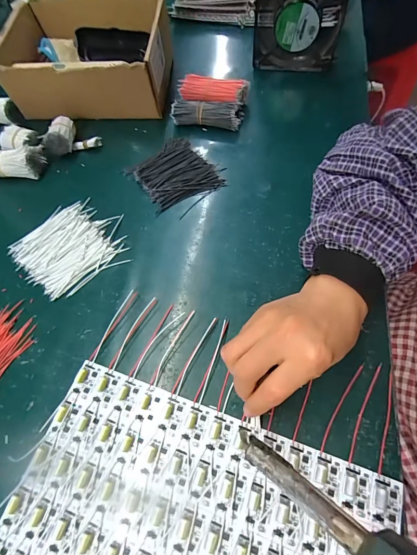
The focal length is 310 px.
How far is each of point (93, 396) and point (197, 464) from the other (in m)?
0.112

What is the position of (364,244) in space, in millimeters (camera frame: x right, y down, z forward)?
(134, -28, 262)

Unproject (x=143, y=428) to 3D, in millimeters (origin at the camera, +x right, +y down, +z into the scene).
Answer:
(-57, 133, 275)

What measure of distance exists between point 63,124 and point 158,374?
36.9cm

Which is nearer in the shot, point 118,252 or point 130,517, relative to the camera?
point 130,517

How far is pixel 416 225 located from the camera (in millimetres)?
273

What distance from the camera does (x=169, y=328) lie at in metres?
0.315

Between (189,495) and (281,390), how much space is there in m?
0.115

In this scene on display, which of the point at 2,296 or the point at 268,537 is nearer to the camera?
the point at 268,537

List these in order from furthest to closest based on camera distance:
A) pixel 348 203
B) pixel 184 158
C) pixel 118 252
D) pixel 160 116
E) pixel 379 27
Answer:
pixel 379 27
pixel 160 116
pixel 184 158
pixel 118 252
pixel 348 203

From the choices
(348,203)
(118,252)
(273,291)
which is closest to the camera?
(348,203)

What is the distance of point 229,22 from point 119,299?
1.811 ft

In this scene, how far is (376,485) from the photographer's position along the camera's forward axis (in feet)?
0.796

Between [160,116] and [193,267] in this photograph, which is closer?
[193,267]

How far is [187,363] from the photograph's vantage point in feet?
0.983

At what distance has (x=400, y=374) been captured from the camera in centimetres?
31.4

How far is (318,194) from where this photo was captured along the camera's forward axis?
0.321m

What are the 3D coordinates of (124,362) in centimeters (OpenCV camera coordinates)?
(-8.3, 8.4, 30.5)

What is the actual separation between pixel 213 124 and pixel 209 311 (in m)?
0.278

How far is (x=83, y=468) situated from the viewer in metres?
0.263

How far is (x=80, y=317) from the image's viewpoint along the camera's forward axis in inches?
12.97

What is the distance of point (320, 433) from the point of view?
26.2cm

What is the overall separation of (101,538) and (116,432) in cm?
7.3
